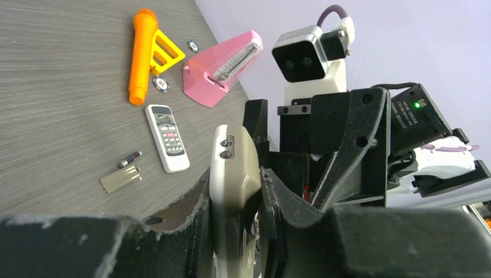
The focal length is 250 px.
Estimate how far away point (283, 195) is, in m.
0.10
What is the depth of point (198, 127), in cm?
57.4
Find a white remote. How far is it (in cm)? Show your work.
Position in the image: (172, 153)
Edges: (156, 105), (178, 171)
Span in pixels = √((178 - 156)² + (171 - 105)²) = 70 px
Physical span ≈ 13.5 cm
Depth = focal length × physical span / span in pixels = 250 × 13.5 / 70 = 48.2 cm
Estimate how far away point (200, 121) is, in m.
0.59
